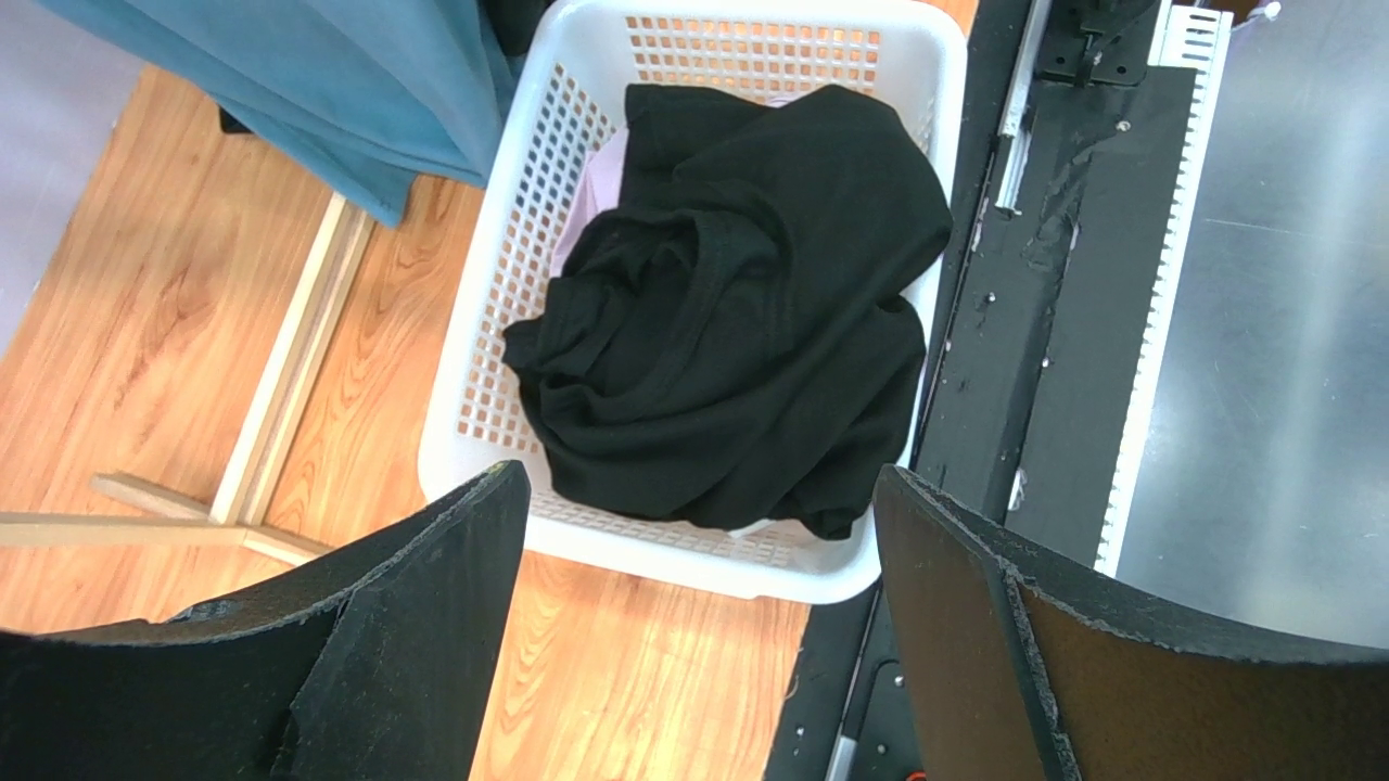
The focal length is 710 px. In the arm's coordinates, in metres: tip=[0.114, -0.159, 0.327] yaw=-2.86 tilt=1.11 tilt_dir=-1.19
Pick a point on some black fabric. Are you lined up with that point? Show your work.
Black fabric: at (716, 359)
Spot straight below the gripper: (789, 534)
Error right in the picture ≈ -0.026 m
Error up in the picture ≈ 0.078 m
Picture right, in the arm's axes = (cos(yaw), sin(yaw)) = (cos(-2.86), sin(-2.86)) = (-0.961, -0.278)
Picture up, in the arm's axes = (-sin(yaw), cos(yaw)) = (0.278, -0.961)
Move = error right × picture right + error up × picture up = -0.026 × (-0.961, -0.278) + 0.078 × (0.278, -0.961) = (0.047, -0.068) m
Target = tip + move = (0.114, -0.159) + (0.047, -0.068) = (0.161, -0.227) m
Distance to move = √(0.047² + (-0.068)²) = 0.083 m
Lined up (within 0.02 m)? 0.083 ≥ 0.02, so no
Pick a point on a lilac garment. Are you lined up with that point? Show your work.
Lilac garment: at (600, 180)
Spot straight below the gripper: (789, 534)
Error right in the picture ≈ -0.121 m
Error up in the picture ≈ 0.231 m
Picture right, in the arm's axes = (cos(yaw), sin(yaw)) = (cos(-2.86), sin(-2.86)) = (-0.961, -0.278)
Picture up, in the arm's axes = (-sin(yaw), cos(yaw)) = (0.278, -0.961)
Move = error right × picture right + error up × picture up = -0.121 × (-0.961, -0.278) + 0.231 × (0.278, -0.961) = (0.180, -0.188) m
Target = tip + move = (0.114, -0.159) + (0.180, -0.188) = (0.294, -0.347) m
Distance to move = √(0.180² + (-0.188)²) = 0.260 m
Lined up (within 0.02 m)? 0.260 ≥ 0.02, so no
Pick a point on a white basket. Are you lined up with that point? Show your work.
White basket: at (750, 47)
Spot straight below the gripper: (789, 534)
Error right in the picture ≈ -0.019 m
Error up in the picture ≈ 0.309 m
Picture right, in the arm's axes = (cos(yaw), sin(yaw)) = (cos(-2.86), sin(-2.86)) = (-0.961, -0.278)
Picture up, in the arm's axes = (-sin(yaw), cos(yaw)) = (0.278, -0.961)
Move = error right × picture right + error up × picture up = -0.019 × (-0.961, -0.278) + 0.309 × (0.278, -0.961) = (0.104, -0.292) m
Target = tip + move = (0.114, -0.159) + (0.104, -0.292) = (0.218, -0.451) m
Distance to move = √(0.104² + (-0.292)²) = 0.310 m
Lined up (within 0.02 m)? 0.310 ≥ 0.02, so no
